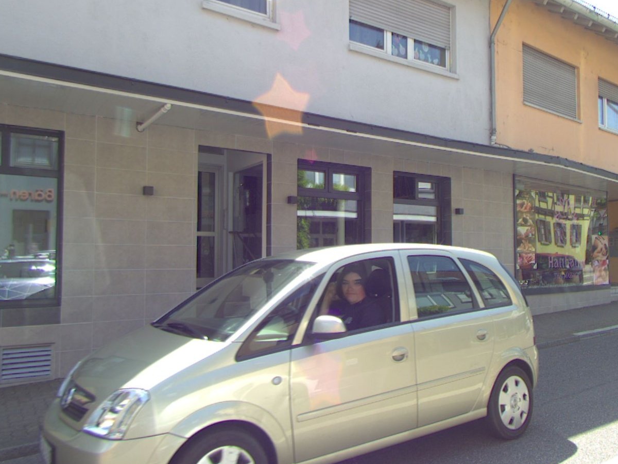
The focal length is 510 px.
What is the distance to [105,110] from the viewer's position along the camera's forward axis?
6.34 metres

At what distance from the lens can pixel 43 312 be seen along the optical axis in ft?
19.4

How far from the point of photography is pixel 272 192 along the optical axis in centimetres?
750

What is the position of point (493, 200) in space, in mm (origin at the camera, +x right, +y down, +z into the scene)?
(3727, -601, 10139)

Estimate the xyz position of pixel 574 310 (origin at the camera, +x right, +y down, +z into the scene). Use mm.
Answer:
(5834, 1658, 11024)

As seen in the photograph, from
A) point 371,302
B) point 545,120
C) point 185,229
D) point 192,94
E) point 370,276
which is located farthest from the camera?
point 545,120

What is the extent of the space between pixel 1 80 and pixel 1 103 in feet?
0.82

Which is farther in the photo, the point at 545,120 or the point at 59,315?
the point at 545,120

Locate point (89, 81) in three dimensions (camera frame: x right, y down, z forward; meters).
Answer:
(-2.20, -1.45, 5.13)

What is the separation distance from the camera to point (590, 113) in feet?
42.2

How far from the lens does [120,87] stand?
5.21m

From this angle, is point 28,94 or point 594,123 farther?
point 594,123

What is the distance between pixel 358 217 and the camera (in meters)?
8.56

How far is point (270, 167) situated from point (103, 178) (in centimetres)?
232

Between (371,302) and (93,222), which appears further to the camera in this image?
(93,222)

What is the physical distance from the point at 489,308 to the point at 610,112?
41.5 ft

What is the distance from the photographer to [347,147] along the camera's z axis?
8225mm

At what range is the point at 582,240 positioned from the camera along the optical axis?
13.0m

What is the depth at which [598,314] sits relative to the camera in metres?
10.5

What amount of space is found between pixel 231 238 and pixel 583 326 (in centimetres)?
671

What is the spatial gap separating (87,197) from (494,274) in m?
4.70

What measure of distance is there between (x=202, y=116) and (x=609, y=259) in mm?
13621

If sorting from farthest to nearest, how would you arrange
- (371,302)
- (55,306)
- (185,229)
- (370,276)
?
(185,229)
(55,306)
(371,302)
(370,276)
